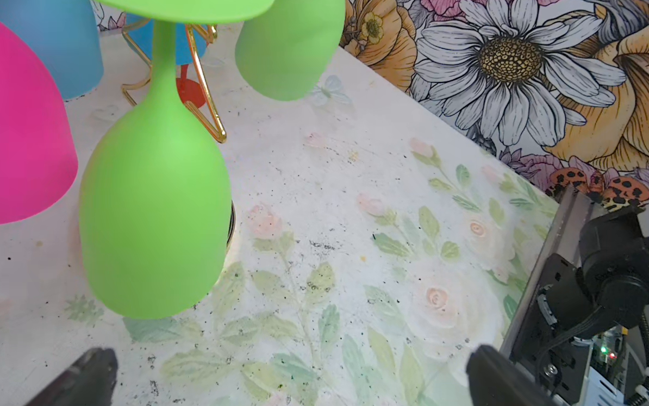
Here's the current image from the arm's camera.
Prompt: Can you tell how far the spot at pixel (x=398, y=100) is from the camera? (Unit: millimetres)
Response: 727 mm

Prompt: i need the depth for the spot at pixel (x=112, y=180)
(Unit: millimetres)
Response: 151 mm

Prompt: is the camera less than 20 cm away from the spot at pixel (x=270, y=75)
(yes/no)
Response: no

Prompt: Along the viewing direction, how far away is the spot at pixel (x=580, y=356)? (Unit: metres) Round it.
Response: 0.47 m

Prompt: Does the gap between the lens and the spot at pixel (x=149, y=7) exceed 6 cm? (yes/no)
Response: yes

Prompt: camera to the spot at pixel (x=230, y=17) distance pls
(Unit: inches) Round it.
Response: 4 in

